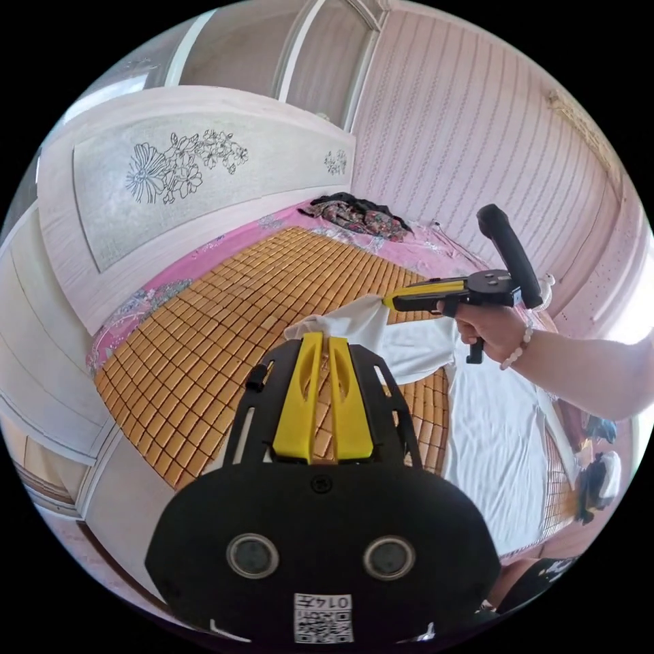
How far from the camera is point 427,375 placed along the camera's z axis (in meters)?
0.35

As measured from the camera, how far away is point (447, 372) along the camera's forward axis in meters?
0.36
